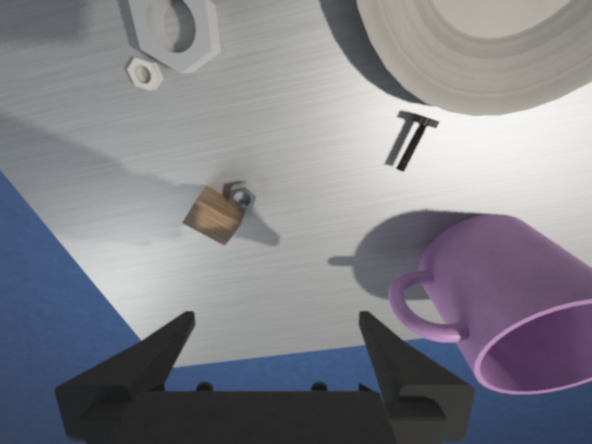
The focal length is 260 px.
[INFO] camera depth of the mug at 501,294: 13.7 cm.
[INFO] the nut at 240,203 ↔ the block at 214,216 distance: 2.1 cm.
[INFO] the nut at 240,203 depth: 17.1 cm.
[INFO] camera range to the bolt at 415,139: 14.4 cm.
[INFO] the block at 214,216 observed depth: 15.7 cm.
